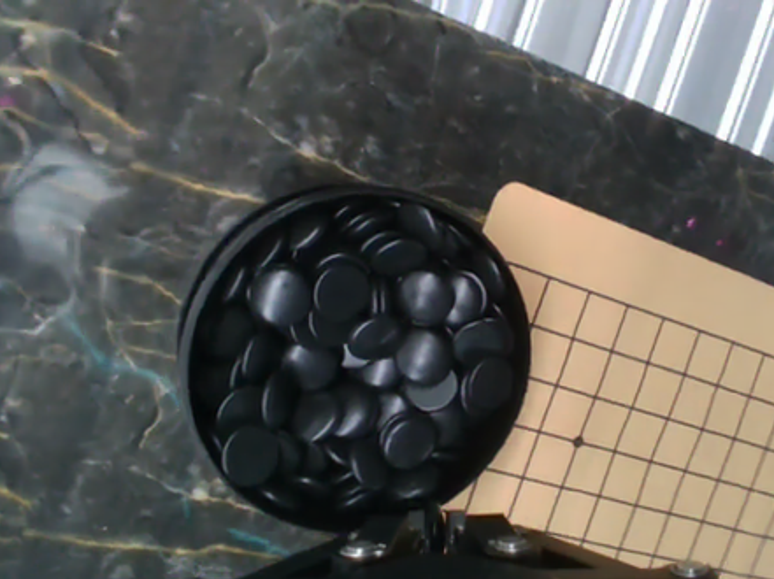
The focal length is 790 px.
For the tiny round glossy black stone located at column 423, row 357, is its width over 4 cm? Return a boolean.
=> False
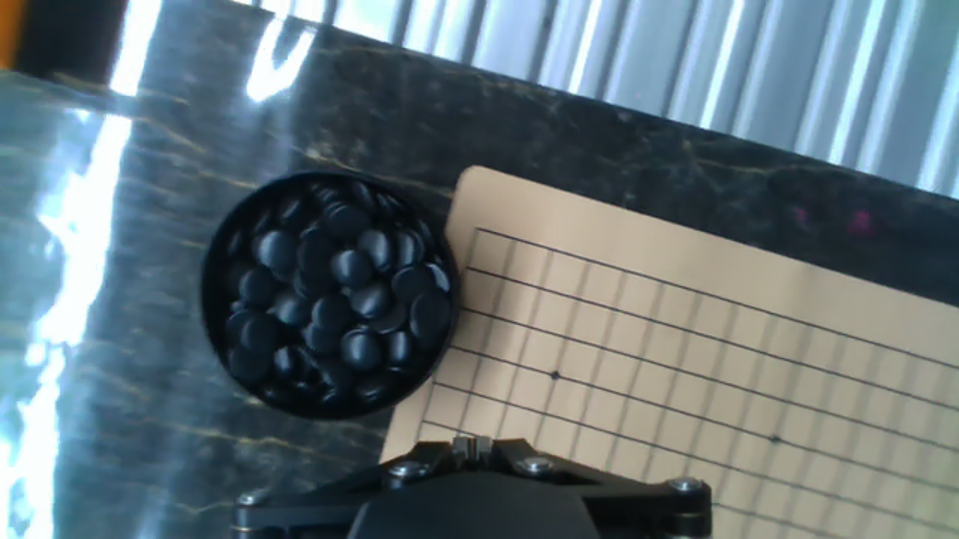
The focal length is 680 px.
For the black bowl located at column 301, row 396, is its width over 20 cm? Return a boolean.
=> False
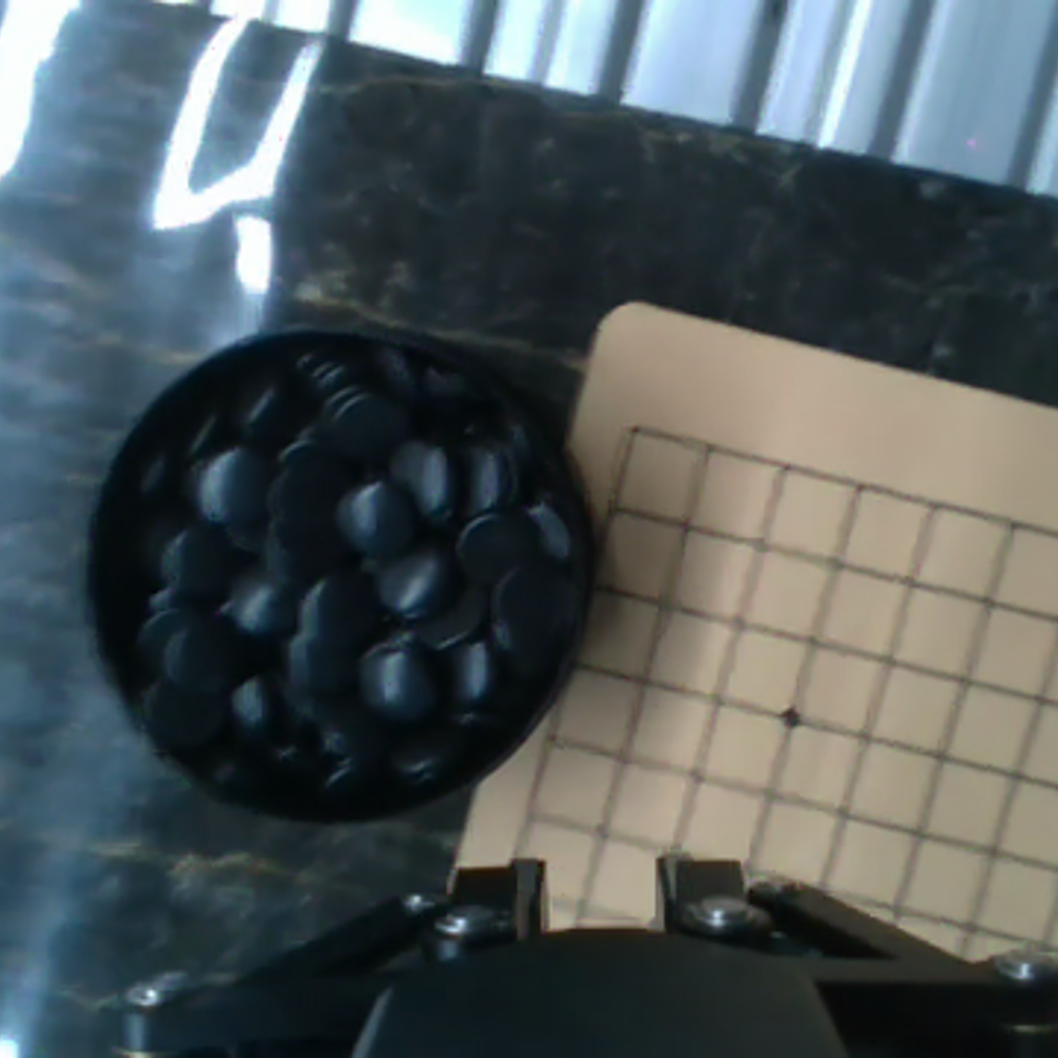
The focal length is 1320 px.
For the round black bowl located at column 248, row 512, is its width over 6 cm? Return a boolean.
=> True
